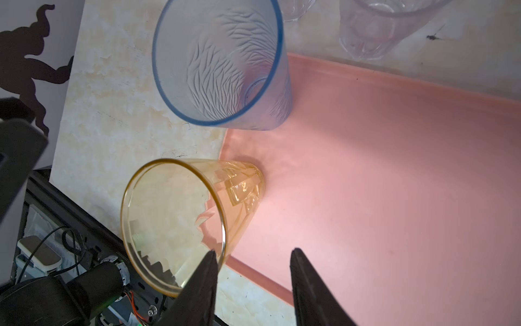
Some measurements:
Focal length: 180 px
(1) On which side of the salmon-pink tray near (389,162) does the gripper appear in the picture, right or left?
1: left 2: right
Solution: 1
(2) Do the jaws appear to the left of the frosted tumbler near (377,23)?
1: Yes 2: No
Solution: 1
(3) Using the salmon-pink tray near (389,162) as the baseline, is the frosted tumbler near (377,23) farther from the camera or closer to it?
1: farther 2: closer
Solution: 2
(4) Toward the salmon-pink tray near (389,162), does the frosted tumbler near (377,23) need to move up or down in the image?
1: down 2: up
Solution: 1
